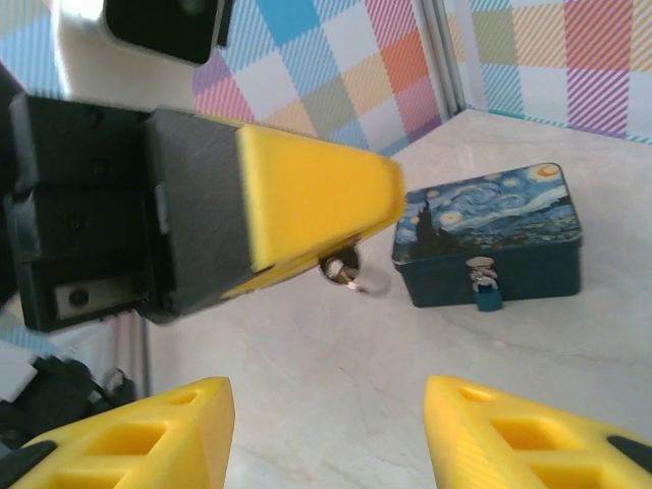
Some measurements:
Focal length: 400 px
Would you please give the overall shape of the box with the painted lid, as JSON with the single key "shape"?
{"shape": "rectangular"}
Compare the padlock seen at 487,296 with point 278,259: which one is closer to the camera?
point 278,259
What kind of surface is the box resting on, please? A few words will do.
A pale, marbled tabletop.
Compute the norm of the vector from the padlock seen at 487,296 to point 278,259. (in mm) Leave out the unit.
353
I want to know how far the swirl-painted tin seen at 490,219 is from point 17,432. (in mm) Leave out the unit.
497
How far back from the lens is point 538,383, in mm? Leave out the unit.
338
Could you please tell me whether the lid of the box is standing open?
No, it's closed.
